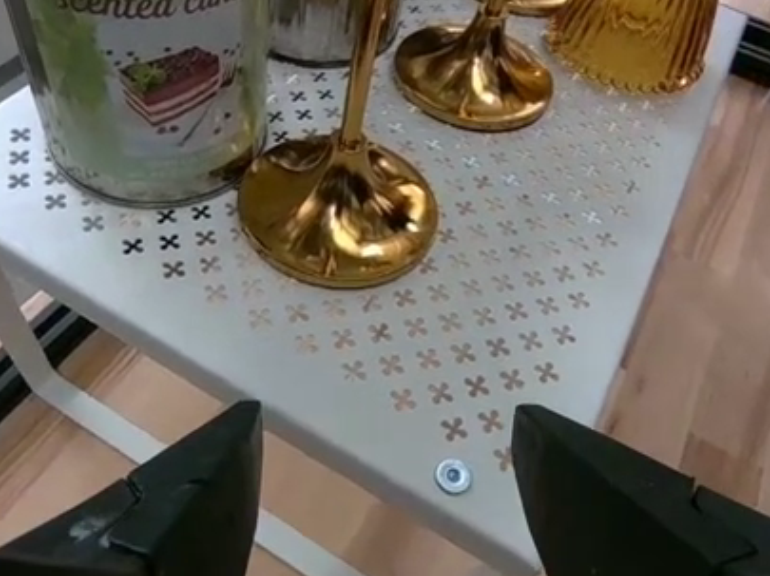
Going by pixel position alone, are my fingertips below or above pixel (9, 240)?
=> Below.
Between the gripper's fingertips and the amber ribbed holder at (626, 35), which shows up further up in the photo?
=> The amber ribbed holder at (626, 35).
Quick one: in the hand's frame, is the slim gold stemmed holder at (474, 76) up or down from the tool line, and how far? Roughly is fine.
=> Up by 3 inches.
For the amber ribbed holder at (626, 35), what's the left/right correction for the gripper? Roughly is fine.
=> Right by 4 inches.
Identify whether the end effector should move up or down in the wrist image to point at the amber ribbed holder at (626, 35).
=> Up.
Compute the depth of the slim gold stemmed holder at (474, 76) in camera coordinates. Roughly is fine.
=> 10 inches.
